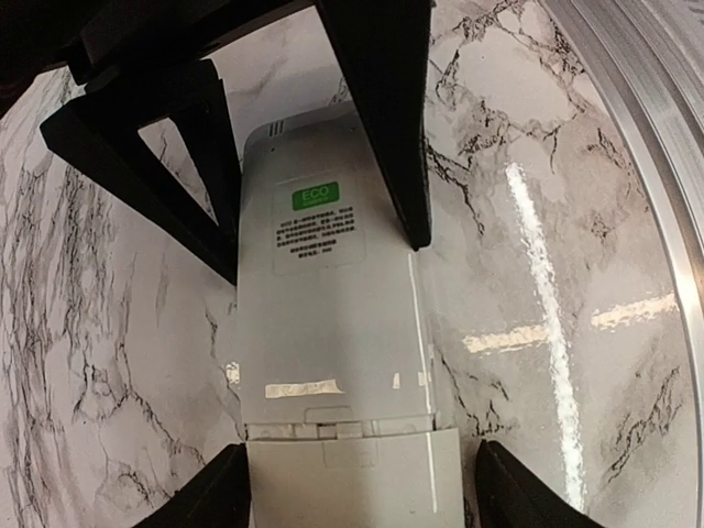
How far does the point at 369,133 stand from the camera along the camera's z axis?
0.225 feet

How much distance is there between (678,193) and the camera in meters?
0.101

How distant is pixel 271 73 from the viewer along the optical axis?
15.3 centimetres

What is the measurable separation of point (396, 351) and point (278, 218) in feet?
0.173

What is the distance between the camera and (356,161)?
0.109m

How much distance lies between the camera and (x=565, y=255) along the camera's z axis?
4.17 inches

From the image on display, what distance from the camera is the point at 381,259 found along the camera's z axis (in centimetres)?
9.8

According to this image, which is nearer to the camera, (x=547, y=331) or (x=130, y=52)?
(x=130, y=52)

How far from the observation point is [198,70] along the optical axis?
10.5 cm

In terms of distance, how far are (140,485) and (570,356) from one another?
0.546 feet

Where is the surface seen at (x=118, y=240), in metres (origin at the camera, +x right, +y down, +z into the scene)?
(-0.112, -0.015, 0.148)

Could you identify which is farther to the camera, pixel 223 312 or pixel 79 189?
pixel 79 189

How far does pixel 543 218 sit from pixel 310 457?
0.328 feet

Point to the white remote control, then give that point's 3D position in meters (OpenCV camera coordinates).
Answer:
(331,319), at (-0.007, 0.012, 0.097)

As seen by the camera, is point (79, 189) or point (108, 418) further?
point (79, 189)

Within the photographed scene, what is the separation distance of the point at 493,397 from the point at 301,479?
5.9cm

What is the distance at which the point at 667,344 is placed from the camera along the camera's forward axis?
9.1 centimetres

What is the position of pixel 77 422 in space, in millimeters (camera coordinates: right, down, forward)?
(-132, 71, 130)

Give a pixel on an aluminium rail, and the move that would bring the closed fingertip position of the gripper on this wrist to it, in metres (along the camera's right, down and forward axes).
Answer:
(649, 132), offset (0.113, -0.108, 0.015)
